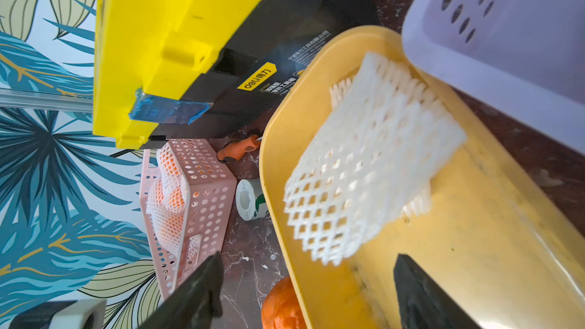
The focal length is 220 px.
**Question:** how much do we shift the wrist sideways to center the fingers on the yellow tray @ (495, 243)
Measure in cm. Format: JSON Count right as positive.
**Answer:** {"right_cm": 11.8}

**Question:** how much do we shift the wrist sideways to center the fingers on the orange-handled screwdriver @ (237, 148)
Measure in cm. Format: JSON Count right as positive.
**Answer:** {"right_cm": -10.9}

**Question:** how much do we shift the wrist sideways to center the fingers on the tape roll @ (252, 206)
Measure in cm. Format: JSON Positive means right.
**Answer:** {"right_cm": -7.6}

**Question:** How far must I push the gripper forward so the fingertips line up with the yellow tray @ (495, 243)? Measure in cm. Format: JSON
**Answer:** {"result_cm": 3.5}

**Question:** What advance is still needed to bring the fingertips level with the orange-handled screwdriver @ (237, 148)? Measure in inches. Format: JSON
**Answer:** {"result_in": 9.2}

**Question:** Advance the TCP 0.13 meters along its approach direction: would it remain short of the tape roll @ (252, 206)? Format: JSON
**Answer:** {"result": true}

